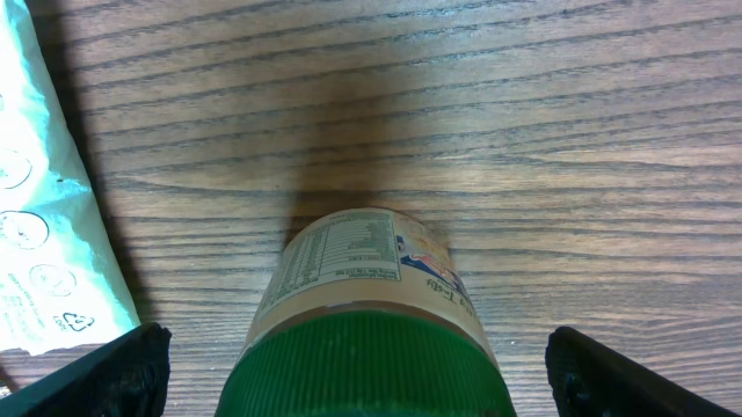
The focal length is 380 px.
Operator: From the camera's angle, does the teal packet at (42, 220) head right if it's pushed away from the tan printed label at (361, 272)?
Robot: No.
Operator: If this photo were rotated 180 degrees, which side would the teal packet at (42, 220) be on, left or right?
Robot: Right.
